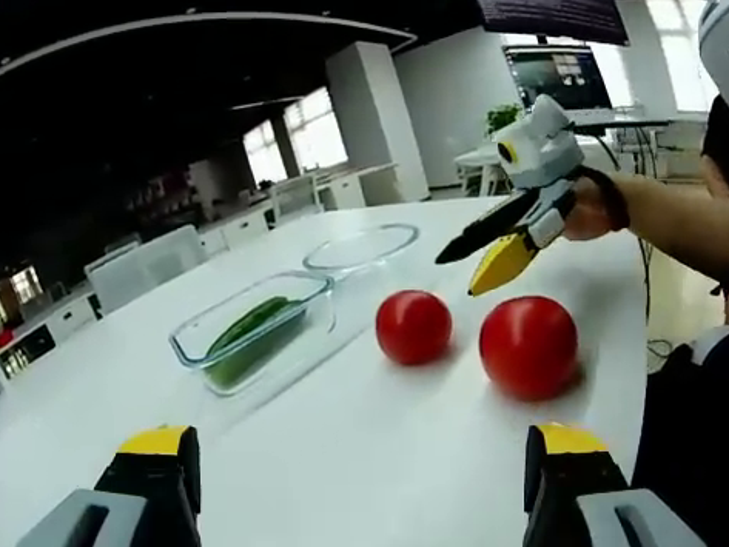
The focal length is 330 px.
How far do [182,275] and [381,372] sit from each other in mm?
967

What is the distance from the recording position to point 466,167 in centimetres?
243.8

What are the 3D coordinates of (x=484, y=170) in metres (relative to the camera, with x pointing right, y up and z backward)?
(0.851, 0.727, -2.120)

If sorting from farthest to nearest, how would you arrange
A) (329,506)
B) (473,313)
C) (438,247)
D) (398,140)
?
(398,140)
(438,247)
(473,313)
(329,506)

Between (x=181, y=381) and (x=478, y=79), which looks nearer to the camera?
(x=181, y=381)

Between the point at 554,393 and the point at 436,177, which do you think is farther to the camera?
the point at 436,177

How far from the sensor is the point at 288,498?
0.583ft

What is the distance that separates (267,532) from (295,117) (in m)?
5.432

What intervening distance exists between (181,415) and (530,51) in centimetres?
112.7

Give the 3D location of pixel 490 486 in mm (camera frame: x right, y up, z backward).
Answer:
(74, -124, -151)

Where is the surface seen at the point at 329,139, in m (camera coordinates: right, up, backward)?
(-0.542, 2.063, -4.717)

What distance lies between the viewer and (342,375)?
0.298m

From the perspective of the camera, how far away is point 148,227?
10.551 ft

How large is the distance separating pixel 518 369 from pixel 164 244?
1.184 m

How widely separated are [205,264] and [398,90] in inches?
162.57

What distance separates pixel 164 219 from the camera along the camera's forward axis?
3.359 meters

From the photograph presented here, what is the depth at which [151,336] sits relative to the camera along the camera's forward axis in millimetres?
531

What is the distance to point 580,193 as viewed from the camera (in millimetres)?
253

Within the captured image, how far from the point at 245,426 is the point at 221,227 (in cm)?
240.4

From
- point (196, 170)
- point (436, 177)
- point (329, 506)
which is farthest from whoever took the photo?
point (436, 177)

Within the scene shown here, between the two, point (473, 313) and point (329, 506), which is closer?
point (329, 506)

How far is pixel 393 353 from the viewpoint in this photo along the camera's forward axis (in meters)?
0.273

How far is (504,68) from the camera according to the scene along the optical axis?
11.651ft
